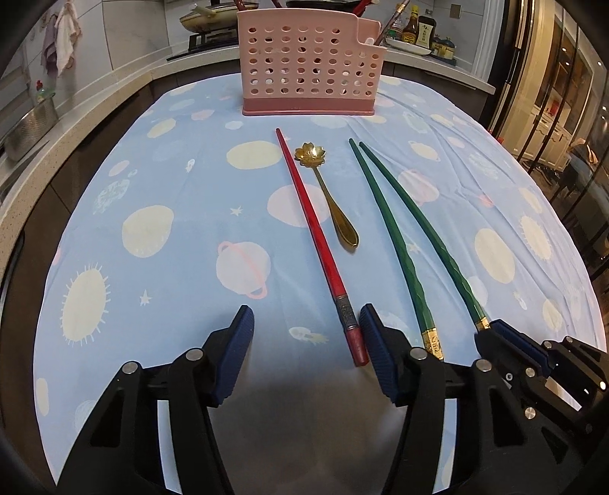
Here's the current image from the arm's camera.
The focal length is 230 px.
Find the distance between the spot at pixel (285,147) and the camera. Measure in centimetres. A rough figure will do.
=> 21 centimetres from the camera.
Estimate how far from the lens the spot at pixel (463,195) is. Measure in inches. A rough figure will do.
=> Roughly 8 inches from the viewpoint.
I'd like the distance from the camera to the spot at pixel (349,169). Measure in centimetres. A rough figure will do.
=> It's roughly 20 centimetres from the lens.
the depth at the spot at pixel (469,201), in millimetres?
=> I'd estimate 187 millimetres.
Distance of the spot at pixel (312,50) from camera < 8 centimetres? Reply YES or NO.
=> NO
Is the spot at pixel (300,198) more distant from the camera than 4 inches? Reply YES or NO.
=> YES
